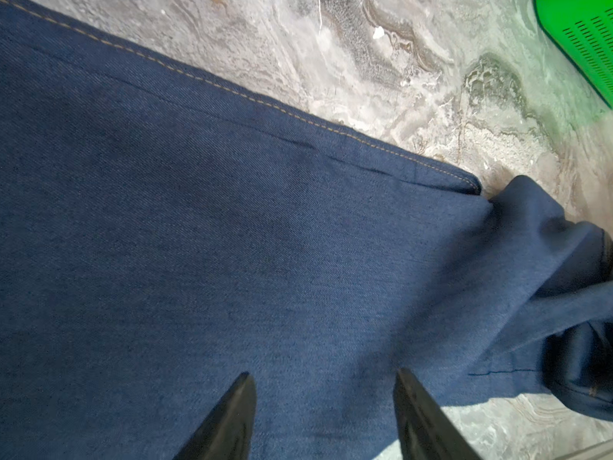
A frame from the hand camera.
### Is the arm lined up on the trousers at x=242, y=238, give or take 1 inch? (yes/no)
No

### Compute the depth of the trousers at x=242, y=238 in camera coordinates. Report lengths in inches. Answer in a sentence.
The estimated depth of the trousers at x=242, y=238 from the camera is 5.5 inches.

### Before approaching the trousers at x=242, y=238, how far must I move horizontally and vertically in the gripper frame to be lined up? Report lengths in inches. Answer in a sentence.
The in-plane displacement from the gripper axis to the trousers at x=242, y=238 amounts to 1.7 inches left and 0.9 inches up.

